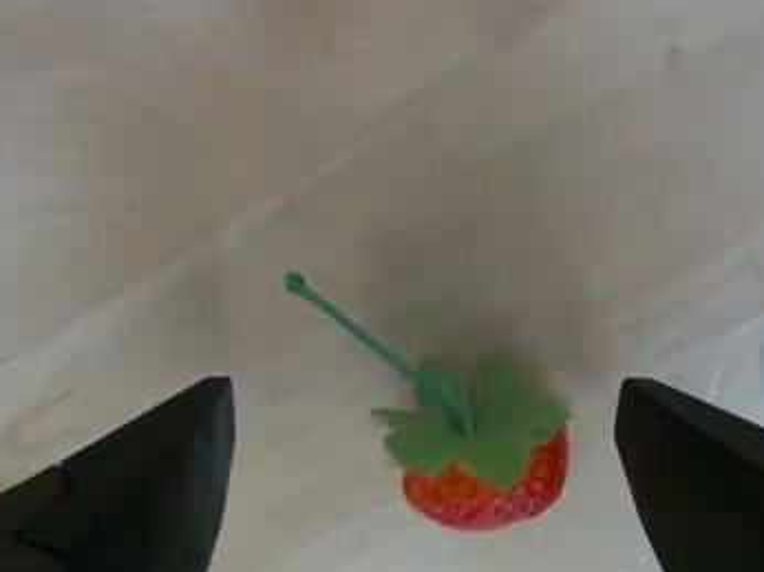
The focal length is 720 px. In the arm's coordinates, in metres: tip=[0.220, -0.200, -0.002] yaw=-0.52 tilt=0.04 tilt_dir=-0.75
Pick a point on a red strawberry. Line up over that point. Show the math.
Red strawberry: pixel (491, 478)
Where the gripper would land: (407, 404)
Gap right in the image ~ 0.013 m
Gap up in the image ~ -0.008 m
Image right, in the arm's axes = (cos(yaw), sin(yaw)) = (cos(-0.52), sin(-0.52)) = (0.868, -0.497)
Image up, in the arm's axes = (-sin(yaw), cos(yaw)) = (0.497, 0.868)
Move = gap right * image right + gap up * image up = 0.013 * (0.868, -0.497) + (-0.008) * (0.497, 0.868) = (0.007, -0.013) m
Goal = tip + move = (0.220, -0.200) + (0.007, -0.013) = (0.227, -0.213) m
Length of the move = sqrt(0.007**2 + (-0.013)**2) = 0.015 m
Lined up to begin with (within 0.02 m)? 0.015 < 0.02, so yes
